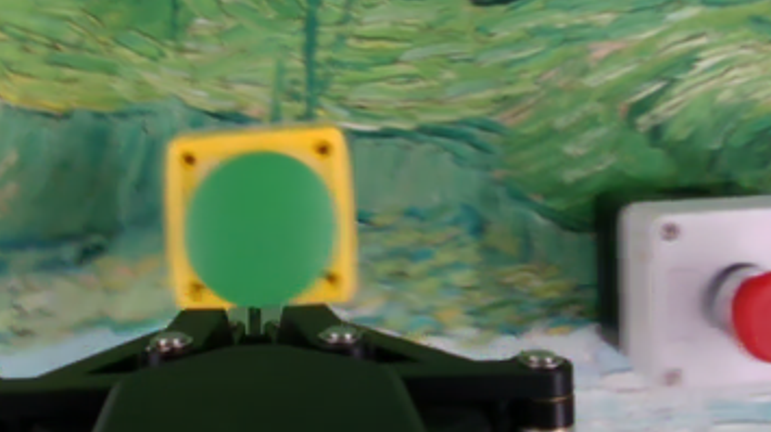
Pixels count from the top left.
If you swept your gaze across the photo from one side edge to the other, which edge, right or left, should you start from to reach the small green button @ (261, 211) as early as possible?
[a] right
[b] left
[b] left

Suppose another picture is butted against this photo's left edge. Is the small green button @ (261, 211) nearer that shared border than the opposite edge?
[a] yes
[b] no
[a] yes

